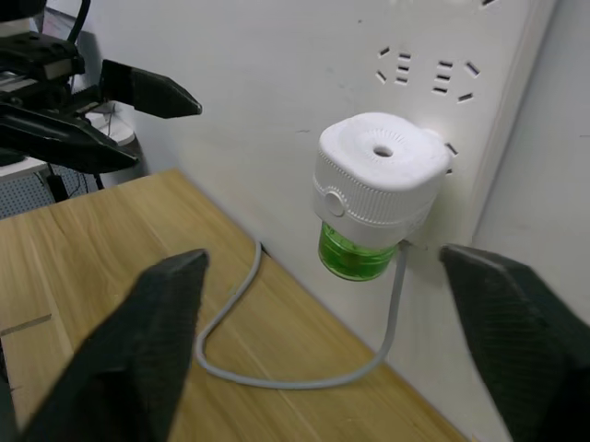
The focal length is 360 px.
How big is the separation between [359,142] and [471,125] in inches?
2.56

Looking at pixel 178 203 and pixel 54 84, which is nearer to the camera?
pixel 54 84

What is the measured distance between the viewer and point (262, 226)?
0.49 m

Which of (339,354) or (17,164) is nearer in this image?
(339,354)

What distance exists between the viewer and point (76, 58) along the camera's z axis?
223 millimetres

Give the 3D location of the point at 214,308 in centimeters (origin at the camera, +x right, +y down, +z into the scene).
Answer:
(-9.3, 9.6, 40.3)

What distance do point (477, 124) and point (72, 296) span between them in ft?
1.46

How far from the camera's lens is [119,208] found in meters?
0.56

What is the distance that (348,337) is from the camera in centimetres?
38.8

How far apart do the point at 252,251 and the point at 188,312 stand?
1.351 feet

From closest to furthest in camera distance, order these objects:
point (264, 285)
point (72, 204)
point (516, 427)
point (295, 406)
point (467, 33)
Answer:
point (516, 427) < point (467, 33) < point (295, 406) < point (264, 285) < point (72, 204)

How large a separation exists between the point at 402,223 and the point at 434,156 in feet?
0.13

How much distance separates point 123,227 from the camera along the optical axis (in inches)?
20.70

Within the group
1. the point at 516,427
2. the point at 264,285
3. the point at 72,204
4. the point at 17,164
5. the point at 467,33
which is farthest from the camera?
the point at 17,164

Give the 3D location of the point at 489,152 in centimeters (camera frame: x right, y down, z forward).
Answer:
(10.5, -3.9, 19.3)

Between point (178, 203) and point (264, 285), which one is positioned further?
point (178, 203)

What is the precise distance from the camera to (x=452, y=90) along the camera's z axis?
0.628 ft

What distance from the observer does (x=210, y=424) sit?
30.2 centimetres

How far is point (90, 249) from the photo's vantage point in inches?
19.13

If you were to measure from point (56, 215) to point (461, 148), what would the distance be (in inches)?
22.58

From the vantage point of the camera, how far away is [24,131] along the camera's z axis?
0.546 feet

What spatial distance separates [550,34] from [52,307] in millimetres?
495

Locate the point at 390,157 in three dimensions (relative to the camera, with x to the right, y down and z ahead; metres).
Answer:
(0.047, -0.033, 0.180)
